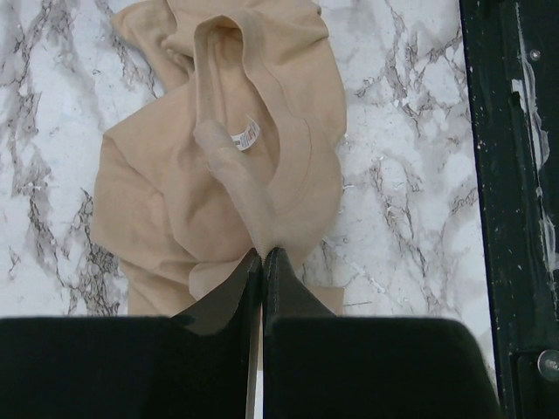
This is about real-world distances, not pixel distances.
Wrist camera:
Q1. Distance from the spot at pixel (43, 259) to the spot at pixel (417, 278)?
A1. 38.1cm.

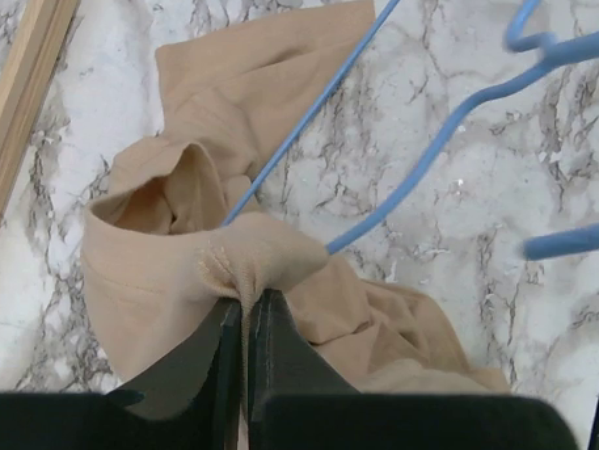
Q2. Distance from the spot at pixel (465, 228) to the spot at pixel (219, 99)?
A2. 21.6cm.

